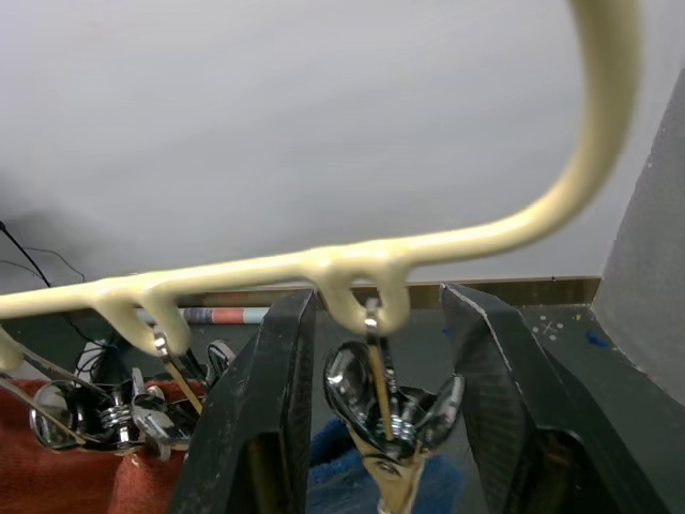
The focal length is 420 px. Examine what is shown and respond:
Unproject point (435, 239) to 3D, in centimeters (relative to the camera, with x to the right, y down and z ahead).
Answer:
(1.8, -0.3, 8.2)

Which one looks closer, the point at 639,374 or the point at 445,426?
the point at 445,426

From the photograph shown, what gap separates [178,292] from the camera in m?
0.085

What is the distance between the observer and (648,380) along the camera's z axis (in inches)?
33.60

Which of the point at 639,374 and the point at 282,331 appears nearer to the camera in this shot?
the point at 282,331

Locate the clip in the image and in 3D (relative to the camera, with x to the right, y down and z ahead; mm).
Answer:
(382,405), at (9, 34, 94)

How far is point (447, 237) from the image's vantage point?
82mm

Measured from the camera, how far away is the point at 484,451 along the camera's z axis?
0.076m

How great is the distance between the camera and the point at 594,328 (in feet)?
3.138

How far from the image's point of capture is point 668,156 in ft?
2.373

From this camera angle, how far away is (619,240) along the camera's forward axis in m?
0.884

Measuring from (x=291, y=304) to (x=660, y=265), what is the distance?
94.7cm

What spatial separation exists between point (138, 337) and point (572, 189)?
92 millimetres

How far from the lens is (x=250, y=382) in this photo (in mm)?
67

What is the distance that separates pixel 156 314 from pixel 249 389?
0.106ft

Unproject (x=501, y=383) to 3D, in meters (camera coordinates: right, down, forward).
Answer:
(0.027, 0.021, 0.070)

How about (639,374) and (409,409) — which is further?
(639,374)
